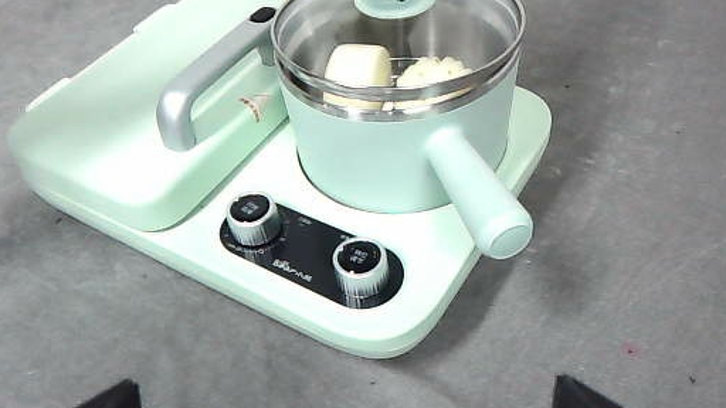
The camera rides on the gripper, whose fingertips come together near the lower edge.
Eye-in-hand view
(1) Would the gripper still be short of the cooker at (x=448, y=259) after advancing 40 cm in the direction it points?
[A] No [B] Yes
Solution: [A]
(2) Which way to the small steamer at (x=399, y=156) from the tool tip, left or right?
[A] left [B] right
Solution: [B]
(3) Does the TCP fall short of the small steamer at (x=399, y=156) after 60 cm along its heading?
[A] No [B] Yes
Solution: [A]
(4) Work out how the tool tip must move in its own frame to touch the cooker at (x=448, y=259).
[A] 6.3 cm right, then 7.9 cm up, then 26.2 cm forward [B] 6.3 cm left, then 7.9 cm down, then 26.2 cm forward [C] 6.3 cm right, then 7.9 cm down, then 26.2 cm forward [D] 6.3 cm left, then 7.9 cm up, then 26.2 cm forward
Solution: [C]
